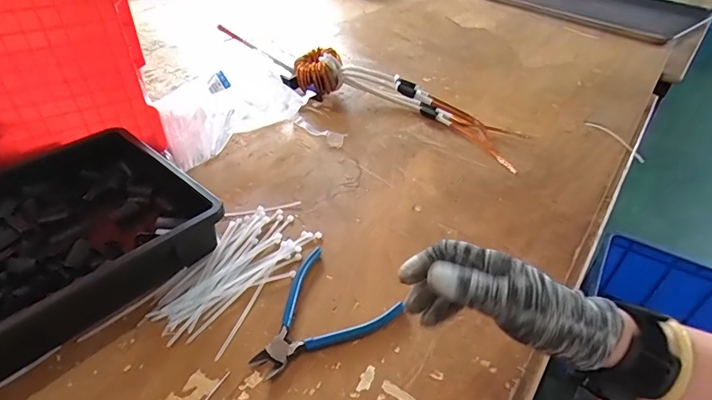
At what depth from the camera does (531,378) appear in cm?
38.1

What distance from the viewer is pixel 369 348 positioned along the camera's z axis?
388 mm

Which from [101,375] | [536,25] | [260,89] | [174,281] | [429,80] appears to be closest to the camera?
[101,375]

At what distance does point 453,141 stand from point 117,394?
53.8 centimetres

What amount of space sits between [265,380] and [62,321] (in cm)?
18.6

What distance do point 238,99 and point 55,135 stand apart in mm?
308

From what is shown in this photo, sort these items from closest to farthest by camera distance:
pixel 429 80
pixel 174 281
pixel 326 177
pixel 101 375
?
pixel 101 375 < pixel 174 281 < pixel 326 177 < pixel 429 80

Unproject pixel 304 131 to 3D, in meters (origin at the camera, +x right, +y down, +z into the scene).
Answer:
(-0.085, -0.112, 0.684)

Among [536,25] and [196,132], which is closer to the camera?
[196,132]

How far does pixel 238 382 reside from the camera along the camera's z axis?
36.1cm

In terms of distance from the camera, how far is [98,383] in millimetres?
358

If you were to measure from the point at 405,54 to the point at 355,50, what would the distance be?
124 mm

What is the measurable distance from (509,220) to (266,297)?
1.021 feet

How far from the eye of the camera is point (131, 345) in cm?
38.4

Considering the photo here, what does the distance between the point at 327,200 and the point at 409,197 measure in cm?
10.9

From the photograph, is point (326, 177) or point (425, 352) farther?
point (326, 177)

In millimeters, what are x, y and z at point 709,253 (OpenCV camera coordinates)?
(1338, 204, 1582)

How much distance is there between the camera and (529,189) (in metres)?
0.58

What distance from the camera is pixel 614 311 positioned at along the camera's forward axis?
0.30 meters

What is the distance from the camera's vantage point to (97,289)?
0.38 meters

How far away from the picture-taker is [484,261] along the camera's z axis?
31.5cm

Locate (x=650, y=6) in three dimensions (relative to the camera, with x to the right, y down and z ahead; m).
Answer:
(0.860, -0.566, 1.219)

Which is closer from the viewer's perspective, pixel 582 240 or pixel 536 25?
pixel 582 240
